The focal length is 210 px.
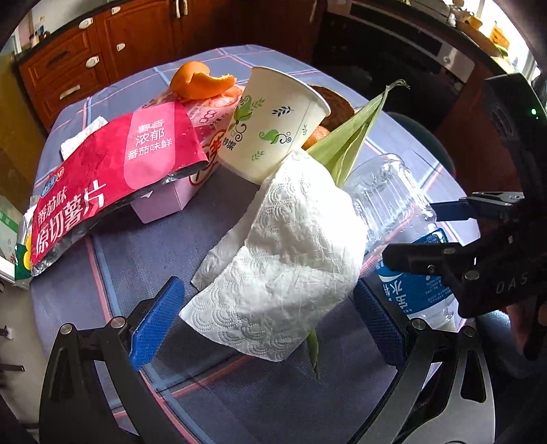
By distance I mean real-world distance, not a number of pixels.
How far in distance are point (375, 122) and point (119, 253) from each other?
0.35m

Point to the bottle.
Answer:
[393, 205]

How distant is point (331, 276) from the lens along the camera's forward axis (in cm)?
10.3

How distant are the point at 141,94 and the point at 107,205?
279 millimetres

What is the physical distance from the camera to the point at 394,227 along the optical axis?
123 millimetres

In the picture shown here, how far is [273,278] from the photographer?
0.354 ft

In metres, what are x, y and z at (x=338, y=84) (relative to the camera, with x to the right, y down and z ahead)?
(0.131, -0.252, 0.311)

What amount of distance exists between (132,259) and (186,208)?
61 millimetres

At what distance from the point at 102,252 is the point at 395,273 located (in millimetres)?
226

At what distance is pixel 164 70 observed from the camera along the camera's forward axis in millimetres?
309

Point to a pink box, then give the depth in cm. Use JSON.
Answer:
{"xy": [164, 202], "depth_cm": 13.7}

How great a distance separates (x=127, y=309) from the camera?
11.8cm

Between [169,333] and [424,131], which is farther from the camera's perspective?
[424,131]

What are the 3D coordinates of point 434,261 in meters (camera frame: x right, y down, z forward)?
(0.090, 0.021, 0.085)

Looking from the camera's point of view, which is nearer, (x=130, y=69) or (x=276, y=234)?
(x=276, y=234)

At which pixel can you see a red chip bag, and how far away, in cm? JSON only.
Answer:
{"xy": [103, 184], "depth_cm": 10.5}

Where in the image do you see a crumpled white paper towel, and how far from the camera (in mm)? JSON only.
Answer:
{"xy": [287, 260], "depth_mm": 111}

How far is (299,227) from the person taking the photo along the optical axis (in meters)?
0.11

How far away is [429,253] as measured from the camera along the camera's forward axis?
0.294 feet

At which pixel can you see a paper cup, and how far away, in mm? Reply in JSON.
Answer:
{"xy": [274, 126], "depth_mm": 128}

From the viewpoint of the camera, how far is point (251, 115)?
0.420ft

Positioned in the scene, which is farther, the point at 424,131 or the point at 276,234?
the point at 424,131
